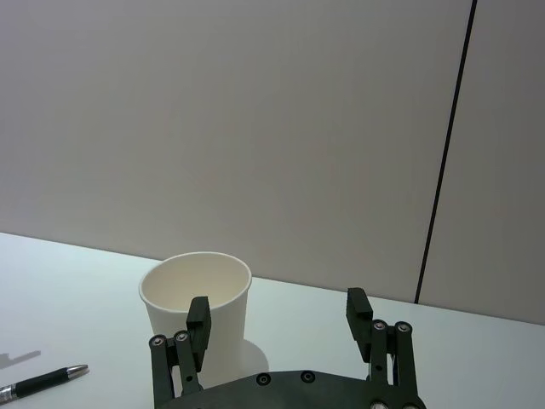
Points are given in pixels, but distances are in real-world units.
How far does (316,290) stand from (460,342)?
0.175m

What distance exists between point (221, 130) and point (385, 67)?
20.0 centimetres

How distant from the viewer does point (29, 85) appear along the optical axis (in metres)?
0.470

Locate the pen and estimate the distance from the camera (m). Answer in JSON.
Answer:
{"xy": [44, 383], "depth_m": 0.301}

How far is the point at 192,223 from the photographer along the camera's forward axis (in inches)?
18.92

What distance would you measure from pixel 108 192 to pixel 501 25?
0.516m

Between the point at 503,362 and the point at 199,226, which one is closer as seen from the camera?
the point at 503,362

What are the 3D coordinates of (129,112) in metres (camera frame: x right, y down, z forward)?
(-0.189, -0.123, 0.445)

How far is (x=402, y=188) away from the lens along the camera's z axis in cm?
38.0

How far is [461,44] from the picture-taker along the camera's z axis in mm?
318

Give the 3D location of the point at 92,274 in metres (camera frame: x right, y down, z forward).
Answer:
(-0.253, 0.100, 0.474)

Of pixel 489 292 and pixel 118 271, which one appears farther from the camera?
pixel 118 271

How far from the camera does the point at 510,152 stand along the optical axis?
336mm

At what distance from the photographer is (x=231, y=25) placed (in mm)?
371

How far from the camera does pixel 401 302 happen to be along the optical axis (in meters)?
0.425

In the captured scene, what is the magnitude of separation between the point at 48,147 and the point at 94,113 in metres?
0.107

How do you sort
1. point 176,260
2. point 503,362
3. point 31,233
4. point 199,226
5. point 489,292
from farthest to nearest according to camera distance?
point 31,233
point 199,226
point 489,292
point 503,362
point 176,260

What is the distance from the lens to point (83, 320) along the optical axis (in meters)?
0.390
